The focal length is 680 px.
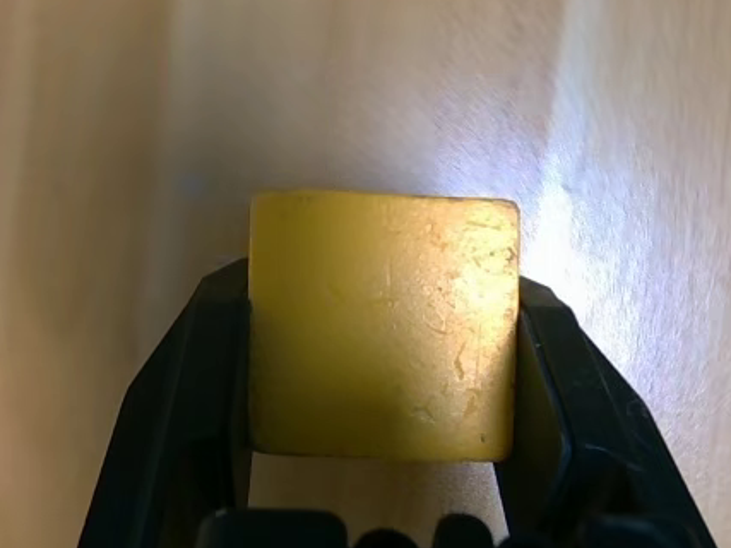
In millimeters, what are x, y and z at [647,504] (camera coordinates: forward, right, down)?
(74, 30, 25)

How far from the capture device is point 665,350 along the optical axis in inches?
5.38

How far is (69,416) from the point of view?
13.7 centimetres

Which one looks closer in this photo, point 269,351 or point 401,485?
point 269,351

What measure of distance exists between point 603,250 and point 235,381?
3.27 inches

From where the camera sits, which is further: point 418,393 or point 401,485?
point 401,485

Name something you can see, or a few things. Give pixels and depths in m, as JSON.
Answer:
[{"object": "yellow block", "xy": [380, 322], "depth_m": 0.094}]

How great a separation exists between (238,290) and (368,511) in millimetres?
59

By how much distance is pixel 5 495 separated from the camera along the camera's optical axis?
13.7 centimetres

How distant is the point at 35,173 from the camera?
13.6 centimetres

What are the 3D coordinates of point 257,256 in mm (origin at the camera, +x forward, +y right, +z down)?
(98, -16, -3)

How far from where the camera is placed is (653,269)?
136 mm

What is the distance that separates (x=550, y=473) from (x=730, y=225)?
8.0cm

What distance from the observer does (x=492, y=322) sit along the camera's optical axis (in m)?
0.096

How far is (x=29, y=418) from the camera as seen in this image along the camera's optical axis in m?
0.137

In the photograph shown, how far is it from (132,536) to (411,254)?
0.050 m

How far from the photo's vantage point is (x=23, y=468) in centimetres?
13.7
